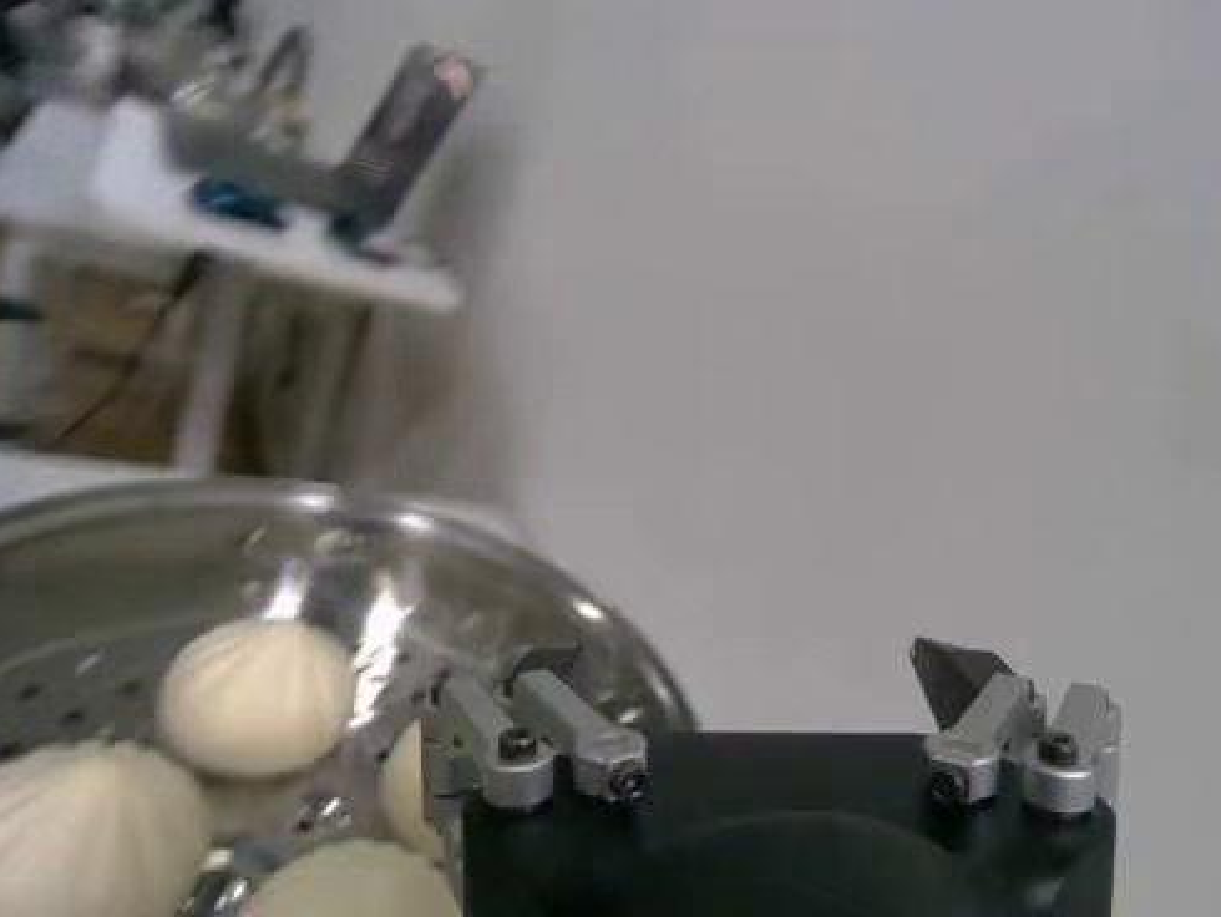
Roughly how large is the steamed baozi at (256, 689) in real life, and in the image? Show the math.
True span: about 6.6 cm
Edges: (250, 781), (262, 620)
Apparent span = sqrt((262 - 250)^2 + (781 - 620)^2) = 161 px
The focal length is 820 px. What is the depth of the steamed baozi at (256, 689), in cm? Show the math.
Distance from the camera = focal length * true span / apparent span = 820 * 6.6 / 161 = 33.6 cm
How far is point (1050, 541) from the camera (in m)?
0.455
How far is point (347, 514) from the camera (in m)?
0.428
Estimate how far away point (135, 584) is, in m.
0.378
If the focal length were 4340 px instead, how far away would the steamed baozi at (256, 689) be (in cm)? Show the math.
Distance from the camera = focal length * true span / apparent span = 4340 * 6.6 / 161 = 177.9 cm
